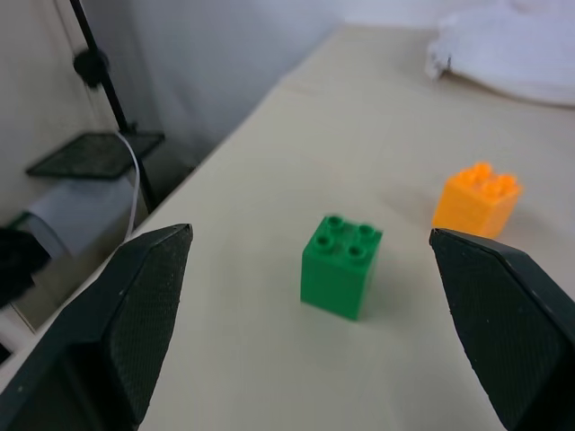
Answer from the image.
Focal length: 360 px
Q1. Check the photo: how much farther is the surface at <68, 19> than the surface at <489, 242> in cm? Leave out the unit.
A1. 70.8

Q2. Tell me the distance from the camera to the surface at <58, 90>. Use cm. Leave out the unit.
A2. 79.6

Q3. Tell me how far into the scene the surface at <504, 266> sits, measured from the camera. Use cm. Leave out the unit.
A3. 7.1

